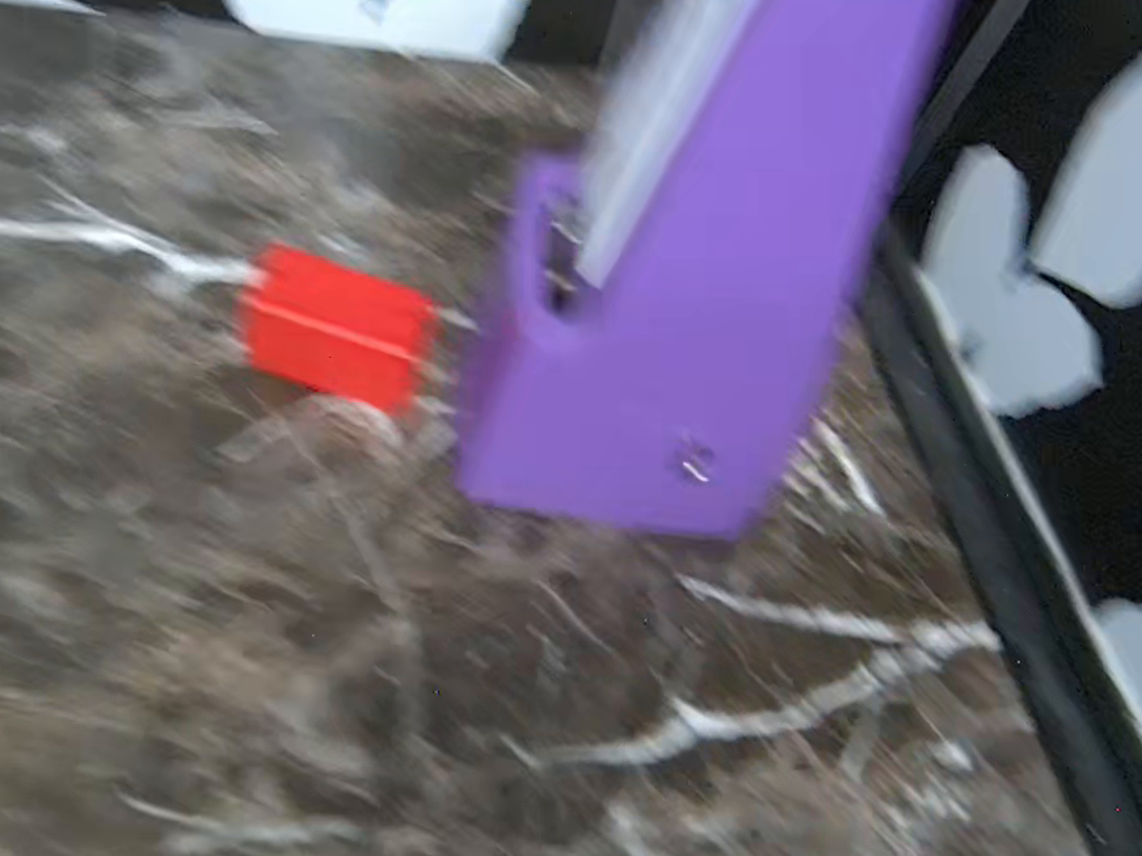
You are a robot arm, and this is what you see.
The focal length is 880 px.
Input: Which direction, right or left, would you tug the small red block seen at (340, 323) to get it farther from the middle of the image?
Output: Left.
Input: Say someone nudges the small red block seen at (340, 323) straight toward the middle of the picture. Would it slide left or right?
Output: Right.
